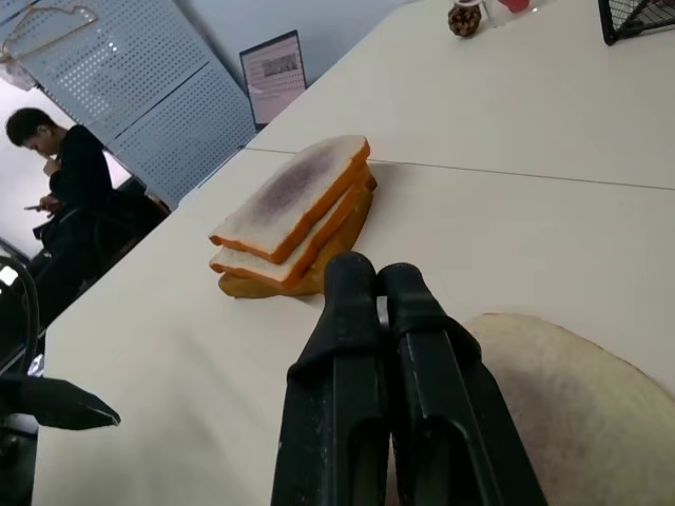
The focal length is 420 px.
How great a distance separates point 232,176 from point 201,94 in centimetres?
99.4

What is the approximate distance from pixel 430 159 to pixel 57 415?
0.972 ft

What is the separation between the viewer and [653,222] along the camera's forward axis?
19.3 centimetres

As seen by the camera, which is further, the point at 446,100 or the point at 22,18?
the point at 22,18

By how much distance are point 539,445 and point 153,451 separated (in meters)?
0.23

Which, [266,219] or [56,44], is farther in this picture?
[56,44]

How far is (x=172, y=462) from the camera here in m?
0.25

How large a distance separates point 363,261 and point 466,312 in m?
0.14

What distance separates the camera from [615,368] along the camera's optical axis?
151 millimetres

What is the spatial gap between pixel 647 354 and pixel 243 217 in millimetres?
272

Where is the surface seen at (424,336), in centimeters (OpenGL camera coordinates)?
(1.5, -1.4, -6.8)

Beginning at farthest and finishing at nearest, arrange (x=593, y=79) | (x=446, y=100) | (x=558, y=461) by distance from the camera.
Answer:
(x=446, y=100) > (x=593, y=79) > (x=558, y=461)

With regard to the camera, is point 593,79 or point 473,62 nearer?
point 593,79

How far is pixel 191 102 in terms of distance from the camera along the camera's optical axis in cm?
141.9

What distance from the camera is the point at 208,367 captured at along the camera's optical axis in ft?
0.98

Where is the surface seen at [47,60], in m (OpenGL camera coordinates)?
(-0.822, 0.559, -1.189)

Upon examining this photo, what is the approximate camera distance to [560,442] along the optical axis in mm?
142

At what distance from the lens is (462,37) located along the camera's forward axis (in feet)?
1.59

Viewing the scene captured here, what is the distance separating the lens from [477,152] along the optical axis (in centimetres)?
30.9

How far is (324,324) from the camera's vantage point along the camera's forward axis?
0.239 ft

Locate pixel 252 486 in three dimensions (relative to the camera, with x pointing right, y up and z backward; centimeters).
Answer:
(-4.0, -11.7, -20.8)

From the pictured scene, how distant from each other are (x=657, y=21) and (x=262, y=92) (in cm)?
95.5

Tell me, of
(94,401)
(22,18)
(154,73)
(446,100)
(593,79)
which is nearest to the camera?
(94,401)
